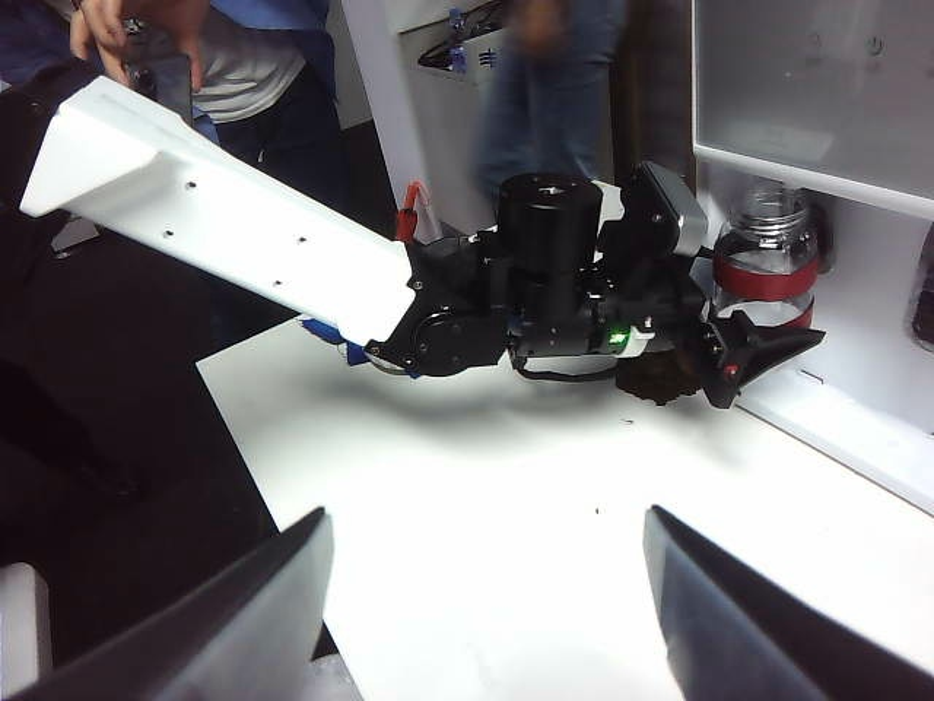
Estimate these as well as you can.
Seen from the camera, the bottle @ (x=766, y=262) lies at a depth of 42.6 centimetres.
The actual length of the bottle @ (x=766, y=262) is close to 9.3 centimetres.
